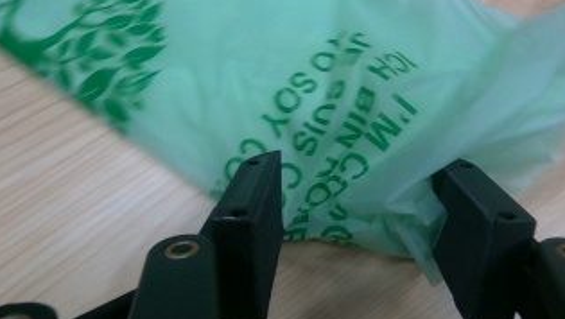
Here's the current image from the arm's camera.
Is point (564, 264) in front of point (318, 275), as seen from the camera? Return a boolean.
True
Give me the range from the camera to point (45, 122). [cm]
13.1 centimeters
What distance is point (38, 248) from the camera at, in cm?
11.6 centimeters
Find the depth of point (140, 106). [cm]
11.1 centimeters
